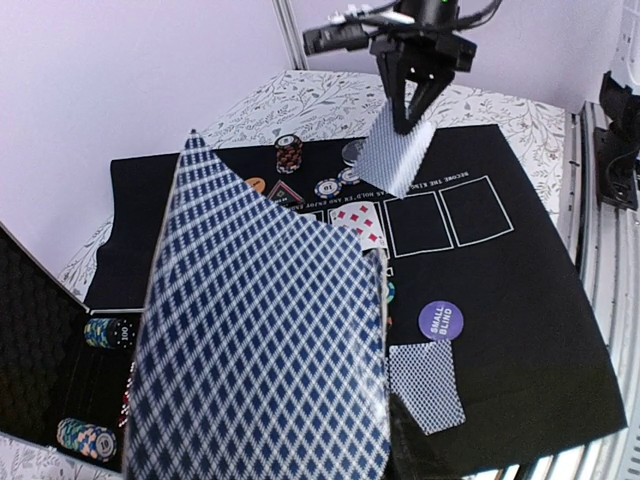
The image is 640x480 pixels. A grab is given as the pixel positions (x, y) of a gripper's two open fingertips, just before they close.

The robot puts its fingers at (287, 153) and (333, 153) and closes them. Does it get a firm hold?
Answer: No

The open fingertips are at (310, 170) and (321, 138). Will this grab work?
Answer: No

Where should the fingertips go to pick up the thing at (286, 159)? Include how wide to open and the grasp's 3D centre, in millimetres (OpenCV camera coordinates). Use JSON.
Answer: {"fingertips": [[272, 163], [310, 150]], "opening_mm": 65, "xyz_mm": [-42, -129, 546]}

